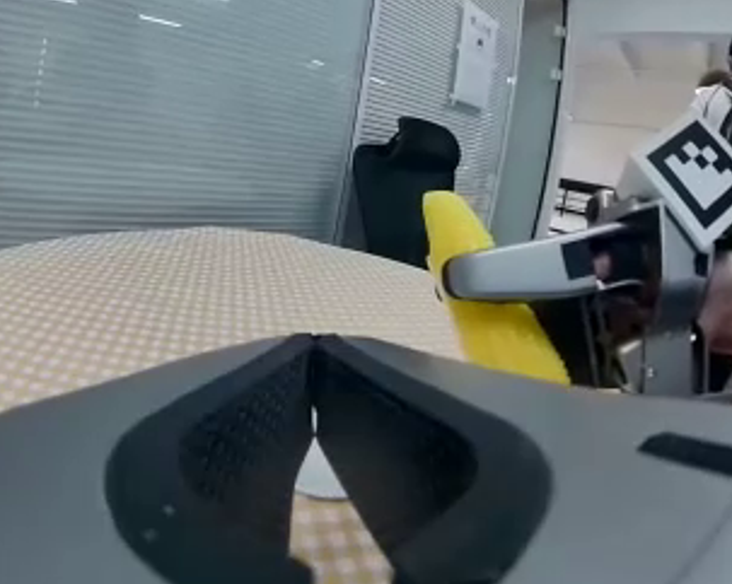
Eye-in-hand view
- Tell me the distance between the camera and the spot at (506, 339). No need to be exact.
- 21cm
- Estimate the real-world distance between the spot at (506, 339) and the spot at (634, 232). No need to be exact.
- 9cm
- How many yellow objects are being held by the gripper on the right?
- One
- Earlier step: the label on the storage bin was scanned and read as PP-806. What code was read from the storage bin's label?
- The storage bin's label was read as PP-806.
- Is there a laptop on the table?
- No
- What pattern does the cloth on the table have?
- Small checks
